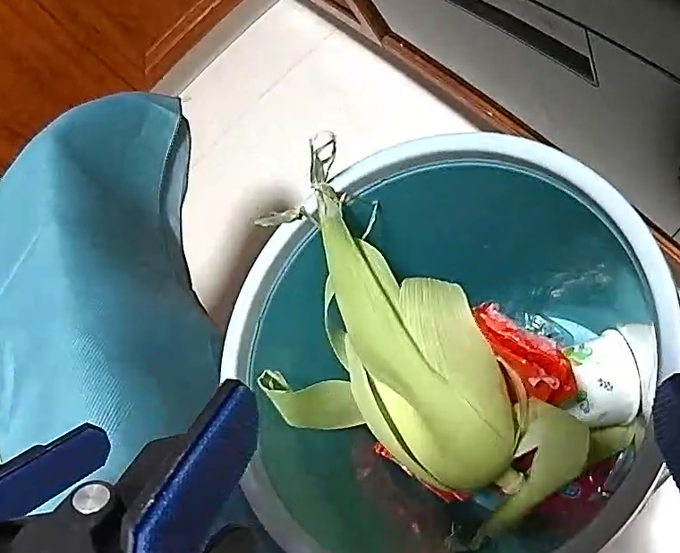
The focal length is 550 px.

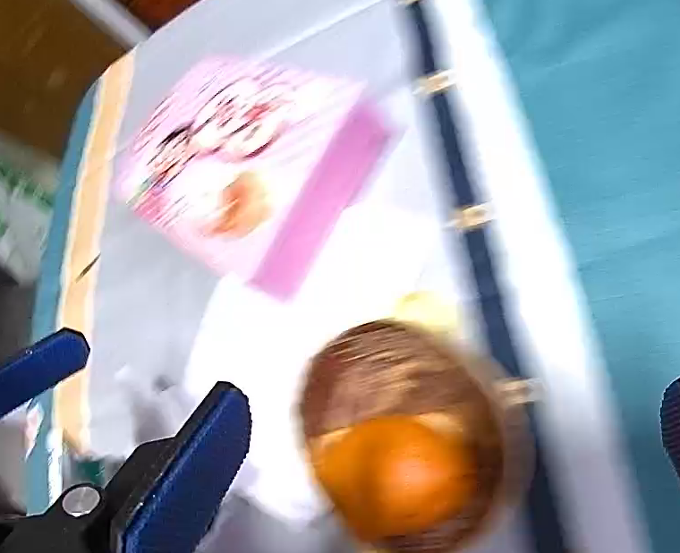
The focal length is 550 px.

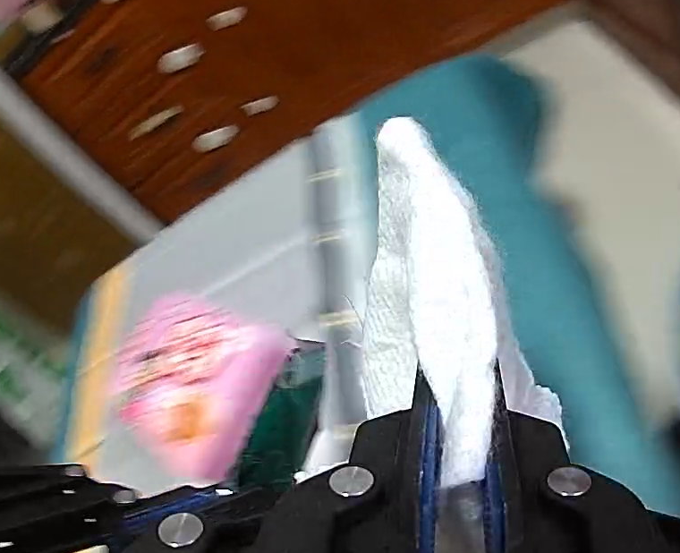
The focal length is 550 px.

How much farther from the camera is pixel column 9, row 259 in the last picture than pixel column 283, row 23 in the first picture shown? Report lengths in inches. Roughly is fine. 10 inches
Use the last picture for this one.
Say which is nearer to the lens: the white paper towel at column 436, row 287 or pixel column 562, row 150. the white paper towel at column 436, row 287
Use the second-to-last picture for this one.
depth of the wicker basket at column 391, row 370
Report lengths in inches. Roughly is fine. approx. 10 inches
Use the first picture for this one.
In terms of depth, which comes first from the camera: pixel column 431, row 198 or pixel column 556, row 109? pixel column 431, row 198
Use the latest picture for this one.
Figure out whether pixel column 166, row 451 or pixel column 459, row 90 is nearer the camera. pixel column 166, row 451
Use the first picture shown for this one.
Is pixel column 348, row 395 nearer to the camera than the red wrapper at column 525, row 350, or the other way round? the red wrapper at column 525, row 350
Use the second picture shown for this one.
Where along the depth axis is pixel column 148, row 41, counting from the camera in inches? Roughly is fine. approx. 22 inches
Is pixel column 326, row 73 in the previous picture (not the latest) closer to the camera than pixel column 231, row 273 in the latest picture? yes
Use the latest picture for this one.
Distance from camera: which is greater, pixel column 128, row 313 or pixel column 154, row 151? pixel column 154, row 151
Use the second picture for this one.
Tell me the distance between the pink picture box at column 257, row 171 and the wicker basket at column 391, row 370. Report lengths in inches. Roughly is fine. approx. 5 inches
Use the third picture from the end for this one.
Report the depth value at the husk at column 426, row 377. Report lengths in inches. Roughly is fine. approx. 11 inches
